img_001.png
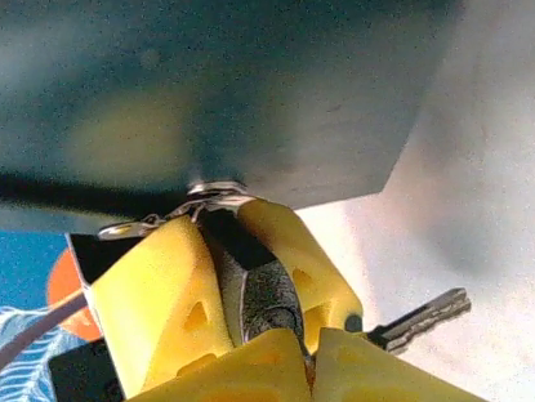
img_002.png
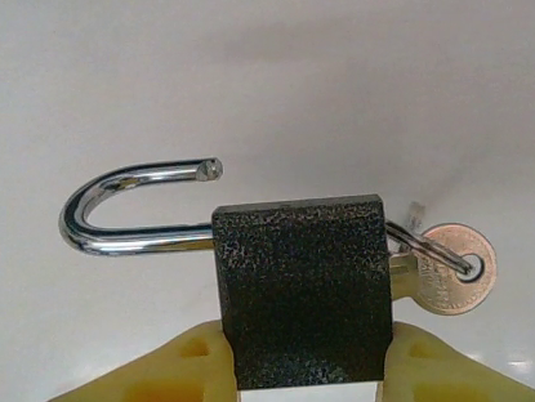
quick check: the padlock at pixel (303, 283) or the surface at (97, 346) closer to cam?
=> The padlock at pixel (303, 283)
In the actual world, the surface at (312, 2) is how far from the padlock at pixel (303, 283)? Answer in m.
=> 0.085m
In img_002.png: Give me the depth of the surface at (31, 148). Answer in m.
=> 0.154m
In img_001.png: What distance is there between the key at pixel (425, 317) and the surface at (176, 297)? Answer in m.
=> 0.071m
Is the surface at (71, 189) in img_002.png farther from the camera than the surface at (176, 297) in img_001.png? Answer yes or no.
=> Yes
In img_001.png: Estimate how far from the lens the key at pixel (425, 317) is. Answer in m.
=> 0.136m
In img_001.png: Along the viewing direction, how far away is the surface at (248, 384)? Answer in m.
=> 0.074m
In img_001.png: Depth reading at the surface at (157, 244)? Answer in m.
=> 0.108m
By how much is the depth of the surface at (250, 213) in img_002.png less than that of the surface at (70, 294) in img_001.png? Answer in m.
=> 0.635m
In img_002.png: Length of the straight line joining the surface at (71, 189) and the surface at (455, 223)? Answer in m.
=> 0.112m
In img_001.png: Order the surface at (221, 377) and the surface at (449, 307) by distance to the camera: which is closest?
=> The surface at (221, 377)
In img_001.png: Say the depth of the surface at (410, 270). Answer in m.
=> 0.243m
